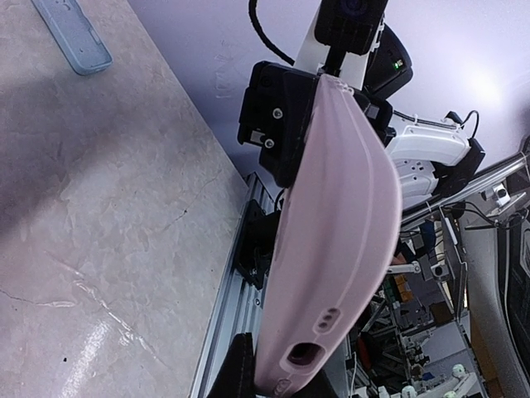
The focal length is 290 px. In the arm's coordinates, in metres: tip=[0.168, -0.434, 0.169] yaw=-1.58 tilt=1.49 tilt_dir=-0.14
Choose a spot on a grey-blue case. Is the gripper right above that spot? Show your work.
Grey-blue case: at (84, 49)
Where the gripper would land: (64, 376)
Offset right in the image ≈ -0.193 m (as if seen from straight overhead; perspective puts the point's pixel right of the landing spot)
Offset up in the image ≈ 0.292 m
Image right, in the arm's axes = (cos(yaw), sin(yaw)) = (cos(-1.58), sin(-1.58)) = (-0.009, -1.000)
Image up, in the arm's axes = (-sin(yaw), cos(yaw)) = (1.000, -0.009)
Move = offset right × image right + offset up × image up = -0.193 × (-0.009, -1.000) + 0.292 × (1.000, -0.009) = (0.294, 0.190) m
New position = tip + move = (0.168, -0.434) + (0.294, 0.190) = (0.462, -0.244) m
Length of the move = √(0.294² + 0.190²) = 0.350 m
Lined up (within 0.02 m)? 0.350 ≥ 0.02, so no
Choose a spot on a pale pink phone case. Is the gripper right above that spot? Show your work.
Pale pink phone case: at (341, 213)
Where the gripper would land: (64, 376)
Offset right in the image ≈ -0.051 m (as if seen from straight overhead; perspective puts the point's pixel right of the landing spot)
Offset up in the image ≈ -0.011 m (as if seen from straight overhead; perspective puts the point's pixel above the landing spot)
Image right, in the arm's axes = (cos(yaw), sin(yaw)) = (cos(-1.58), sin(-1.58)) = (-0.009, -1.000)
Image up, in the arm's axes = (-sin(yaw), cos(yaw)) = (1.000, -0.009)
Move = offset right × image right + offset up × image up = -0.051 × (-0.009, -1.000) + (-0.011) × (1.000, -0.009) = (-0.011, 0.051) m
New position = tip + move = (0.168, -0.434) + (-0.011, 0.051) = (0.157, -0.383) m
Length of the move = √((-0.011)² + 0.051²) = 0.052 m
Lined up (within 0.02 m)? 0.052 ≥ 0.02, so no
